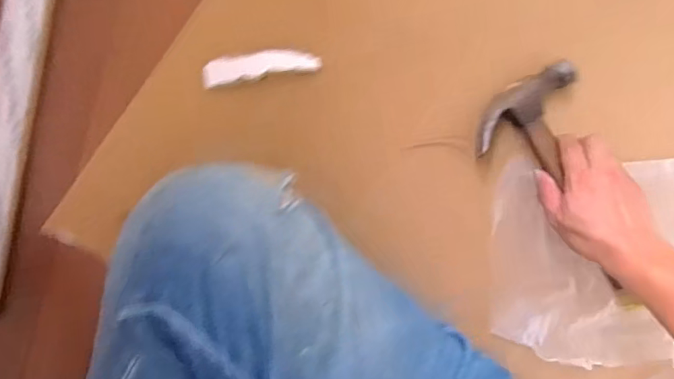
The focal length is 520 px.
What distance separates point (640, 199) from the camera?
541 mm

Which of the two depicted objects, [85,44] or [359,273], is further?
[85,44]

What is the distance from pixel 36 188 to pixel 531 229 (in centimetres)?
56.7

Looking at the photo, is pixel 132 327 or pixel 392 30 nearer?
pixel 132 327

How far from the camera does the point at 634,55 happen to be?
2.096ft

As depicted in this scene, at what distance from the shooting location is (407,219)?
2.117 feet

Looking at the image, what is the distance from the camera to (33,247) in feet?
1.827

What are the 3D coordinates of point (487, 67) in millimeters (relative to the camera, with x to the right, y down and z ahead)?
(184, -149, 635)

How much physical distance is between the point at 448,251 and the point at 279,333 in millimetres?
295

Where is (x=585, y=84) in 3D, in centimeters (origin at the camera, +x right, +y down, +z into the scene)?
(30.8, -12.9, 64.0)

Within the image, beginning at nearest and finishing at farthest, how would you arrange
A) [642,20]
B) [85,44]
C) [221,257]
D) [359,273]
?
[221,257] → [359,273] → [85,44] → [642,20]

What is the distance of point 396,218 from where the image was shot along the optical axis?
64.7 centimetres

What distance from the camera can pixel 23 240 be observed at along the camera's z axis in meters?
0.555

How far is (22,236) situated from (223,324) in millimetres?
295

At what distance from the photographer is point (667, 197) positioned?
667 millimetres

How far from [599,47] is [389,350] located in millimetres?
459

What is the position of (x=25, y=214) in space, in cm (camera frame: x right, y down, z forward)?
(-33.3, 2.6, 55.3)

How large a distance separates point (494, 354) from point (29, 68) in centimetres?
62.1

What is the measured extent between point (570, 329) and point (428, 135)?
11.73 inches

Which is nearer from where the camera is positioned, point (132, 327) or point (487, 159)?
point (132, 327)

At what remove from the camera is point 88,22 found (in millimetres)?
562

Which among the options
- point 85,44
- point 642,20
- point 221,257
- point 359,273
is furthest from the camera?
point 642,20

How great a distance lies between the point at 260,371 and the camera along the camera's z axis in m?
0.412
